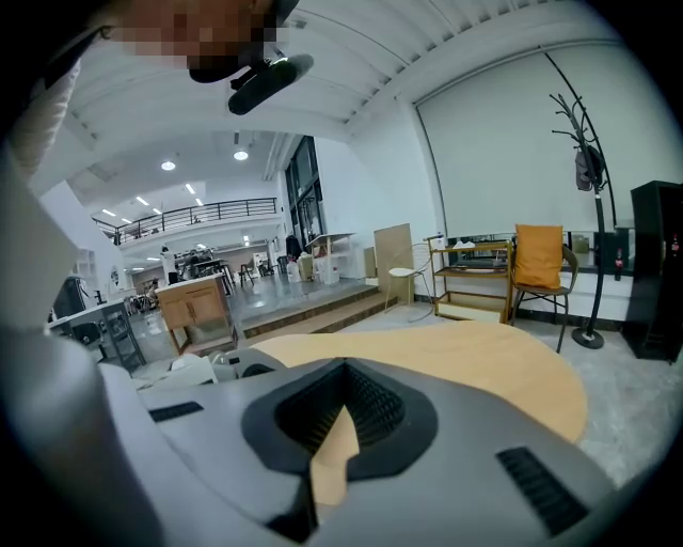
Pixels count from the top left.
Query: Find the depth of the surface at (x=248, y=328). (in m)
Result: Looks like 1.433 metres.
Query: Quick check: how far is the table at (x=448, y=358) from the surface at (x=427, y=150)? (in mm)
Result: That's roughly 2143 millimetres.
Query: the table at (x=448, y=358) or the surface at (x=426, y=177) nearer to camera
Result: That would be the table at (x=448, y=358).
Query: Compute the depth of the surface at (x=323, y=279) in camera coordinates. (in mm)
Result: Looks like 2739 millimetres.
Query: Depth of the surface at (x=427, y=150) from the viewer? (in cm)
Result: Estimated at 145.7 centimetres.
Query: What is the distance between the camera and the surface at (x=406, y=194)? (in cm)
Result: About 175.8 centimetres.
